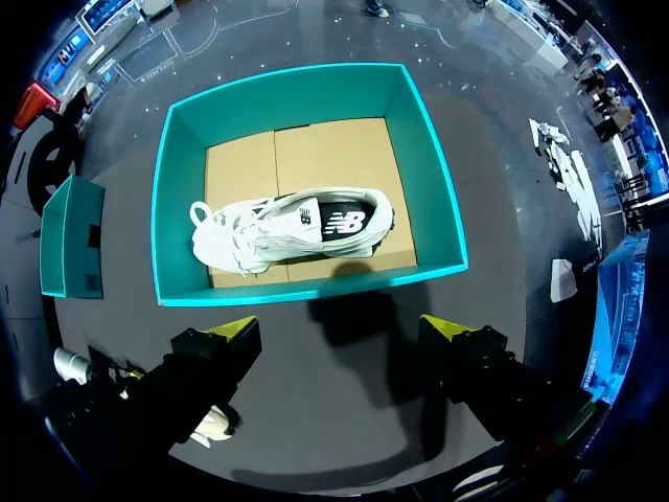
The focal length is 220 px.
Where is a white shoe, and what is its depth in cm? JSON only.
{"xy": [293, 224], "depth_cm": 25.1}
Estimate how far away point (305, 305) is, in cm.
33.9
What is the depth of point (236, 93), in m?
0.25
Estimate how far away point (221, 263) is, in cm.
27.6
